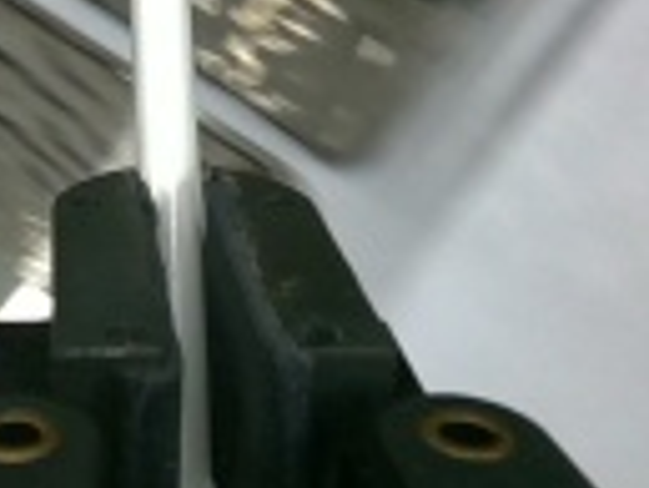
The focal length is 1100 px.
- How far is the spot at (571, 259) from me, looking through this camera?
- The spot at (571, 259) has a depth from the camera of 28 centimetres.
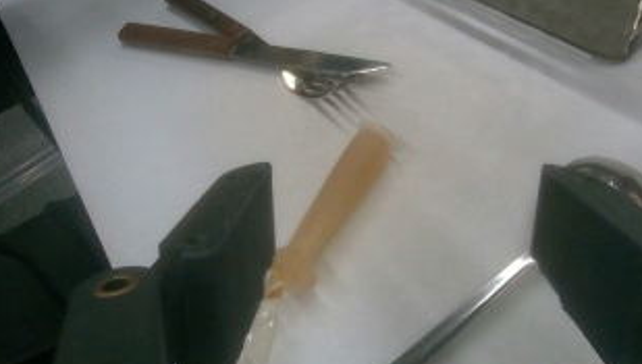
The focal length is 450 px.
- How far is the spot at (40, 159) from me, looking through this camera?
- The spot at (40, 159) has a depth from the camera of 130 centimetres.
